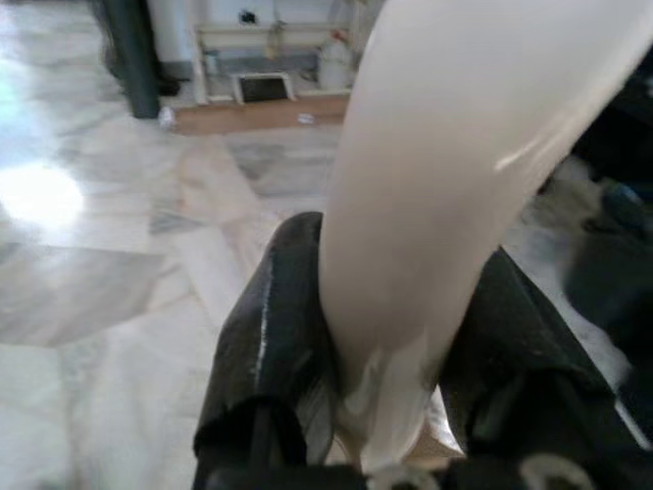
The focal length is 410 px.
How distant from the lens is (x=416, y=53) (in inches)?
3.22

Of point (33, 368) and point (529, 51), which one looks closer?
point (529, 51)

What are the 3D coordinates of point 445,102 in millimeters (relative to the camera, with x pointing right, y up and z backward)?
(23, 27, -82)

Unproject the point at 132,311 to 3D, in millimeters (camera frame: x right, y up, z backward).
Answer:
(-466, -172, -983)

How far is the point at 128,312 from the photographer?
98.0cm

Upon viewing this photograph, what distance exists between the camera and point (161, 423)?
0.82 meters

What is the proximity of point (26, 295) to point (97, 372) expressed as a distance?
0.31 m

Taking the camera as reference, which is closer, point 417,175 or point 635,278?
point 417,175

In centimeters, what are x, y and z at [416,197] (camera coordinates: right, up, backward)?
(1.9, 0.9, -9.0)

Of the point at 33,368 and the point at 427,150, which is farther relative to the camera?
the point at 33,368

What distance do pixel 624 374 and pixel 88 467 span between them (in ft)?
3.64

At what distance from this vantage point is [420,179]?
0.291 ft

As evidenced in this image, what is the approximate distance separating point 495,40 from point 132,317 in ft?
3.43

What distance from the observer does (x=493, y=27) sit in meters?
0.07

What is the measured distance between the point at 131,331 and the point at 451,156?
1007 mm

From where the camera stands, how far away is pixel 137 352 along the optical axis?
2.978 ft

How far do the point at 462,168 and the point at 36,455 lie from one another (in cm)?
99.5

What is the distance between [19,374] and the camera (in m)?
0.87

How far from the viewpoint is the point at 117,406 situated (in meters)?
0.83

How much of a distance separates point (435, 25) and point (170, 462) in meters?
0.89

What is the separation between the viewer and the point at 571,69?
0.242ft
